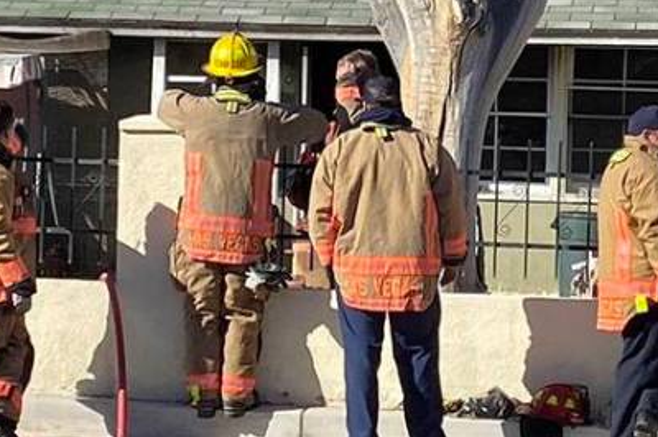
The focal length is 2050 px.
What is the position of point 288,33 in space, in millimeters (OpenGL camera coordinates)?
(-361, 1657, -18379)

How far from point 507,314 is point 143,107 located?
864 cm

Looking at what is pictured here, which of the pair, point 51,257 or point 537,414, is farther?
point 51,257

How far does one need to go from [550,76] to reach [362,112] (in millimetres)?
8753

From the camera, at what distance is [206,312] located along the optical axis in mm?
10842

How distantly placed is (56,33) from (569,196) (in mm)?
5444

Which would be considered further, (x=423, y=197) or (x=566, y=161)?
(x=566, y=161)

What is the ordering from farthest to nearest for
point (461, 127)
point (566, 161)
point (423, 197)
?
point (566, 161), point (461, 127), point (423, 197)

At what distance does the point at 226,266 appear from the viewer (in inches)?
425

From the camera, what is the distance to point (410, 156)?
33.5 ft

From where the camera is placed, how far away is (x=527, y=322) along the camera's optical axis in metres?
11.0

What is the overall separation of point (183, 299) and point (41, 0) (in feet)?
27.9

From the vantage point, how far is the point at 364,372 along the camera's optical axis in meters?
10.2

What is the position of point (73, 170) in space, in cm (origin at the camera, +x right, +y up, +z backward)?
(-148, 28, -1191)

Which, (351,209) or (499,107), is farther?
(499,107)

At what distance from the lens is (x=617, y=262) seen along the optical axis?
33.4ft

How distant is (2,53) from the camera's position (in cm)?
1831

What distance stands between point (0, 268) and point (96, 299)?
1.14m

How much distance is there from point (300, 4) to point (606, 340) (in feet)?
27.2

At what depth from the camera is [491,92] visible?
1254 cm

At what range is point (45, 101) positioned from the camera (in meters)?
19.5

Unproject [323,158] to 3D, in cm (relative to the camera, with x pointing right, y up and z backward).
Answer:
(-3, 30, -1039)

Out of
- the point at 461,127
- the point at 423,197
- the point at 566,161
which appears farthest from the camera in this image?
the point at 566,161
